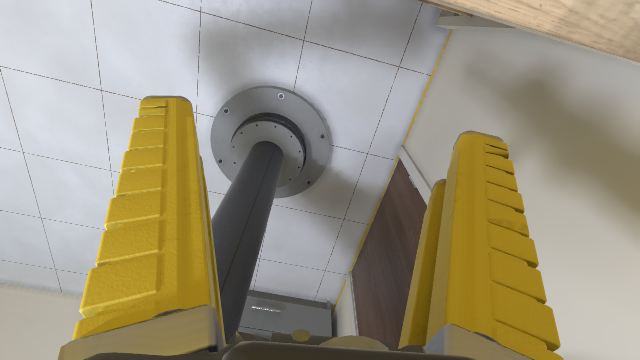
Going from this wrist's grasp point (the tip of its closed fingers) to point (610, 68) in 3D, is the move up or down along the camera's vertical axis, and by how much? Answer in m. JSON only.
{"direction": "up", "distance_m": 0.176}

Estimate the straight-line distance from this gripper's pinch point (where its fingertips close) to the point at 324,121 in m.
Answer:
1.17

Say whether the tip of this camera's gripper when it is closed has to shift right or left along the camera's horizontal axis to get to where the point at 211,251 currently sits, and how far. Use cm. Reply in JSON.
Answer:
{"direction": "left", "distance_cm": 4.2}

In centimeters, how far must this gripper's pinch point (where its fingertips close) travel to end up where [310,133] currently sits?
113.7

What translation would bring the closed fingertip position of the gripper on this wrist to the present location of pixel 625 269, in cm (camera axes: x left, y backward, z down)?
(-43.4, -26.2, 14.2)

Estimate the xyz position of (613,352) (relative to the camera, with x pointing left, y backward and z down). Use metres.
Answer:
(-0.411, -0.401, 0.242)

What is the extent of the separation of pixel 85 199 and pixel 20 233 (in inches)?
20.27

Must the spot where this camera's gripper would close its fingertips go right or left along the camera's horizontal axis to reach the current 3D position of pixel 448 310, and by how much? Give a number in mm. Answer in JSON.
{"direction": "right", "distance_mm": 27}

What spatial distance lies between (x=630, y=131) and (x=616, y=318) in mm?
279

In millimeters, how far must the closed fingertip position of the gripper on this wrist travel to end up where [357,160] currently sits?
1248

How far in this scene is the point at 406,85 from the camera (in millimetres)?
1208

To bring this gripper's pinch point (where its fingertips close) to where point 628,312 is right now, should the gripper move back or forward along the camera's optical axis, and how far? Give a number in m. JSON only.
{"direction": "forward", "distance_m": 0.248}

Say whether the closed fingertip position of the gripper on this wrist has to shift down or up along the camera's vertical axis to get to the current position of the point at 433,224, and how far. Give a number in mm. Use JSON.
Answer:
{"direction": "down", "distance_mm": 35}

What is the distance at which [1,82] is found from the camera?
1.21 meters

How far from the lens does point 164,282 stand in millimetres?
61

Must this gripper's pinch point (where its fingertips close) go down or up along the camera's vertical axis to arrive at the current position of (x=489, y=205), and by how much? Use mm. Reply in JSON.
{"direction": "down", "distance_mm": 23}

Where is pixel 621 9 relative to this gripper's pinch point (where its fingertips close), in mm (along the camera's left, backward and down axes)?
(-360, -197, -190)

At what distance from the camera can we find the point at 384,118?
1.28 metres

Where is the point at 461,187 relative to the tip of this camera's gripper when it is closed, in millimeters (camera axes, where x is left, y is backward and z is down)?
(-48, 45, 17)

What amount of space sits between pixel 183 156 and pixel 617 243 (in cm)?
59.7
